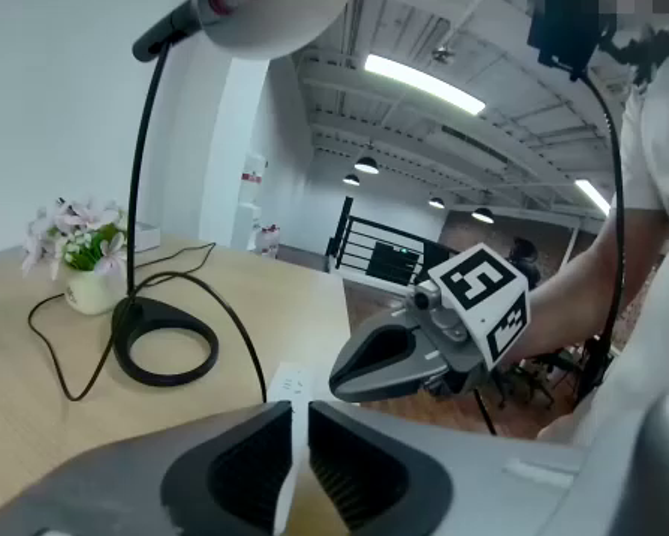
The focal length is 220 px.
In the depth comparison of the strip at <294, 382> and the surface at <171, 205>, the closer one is the strip at <294, 382>.
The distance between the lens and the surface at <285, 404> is 0.093m.
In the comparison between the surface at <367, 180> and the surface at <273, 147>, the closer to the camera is the surface at <273, 147>.
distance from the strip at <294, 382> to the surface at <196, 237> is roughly 1.038m
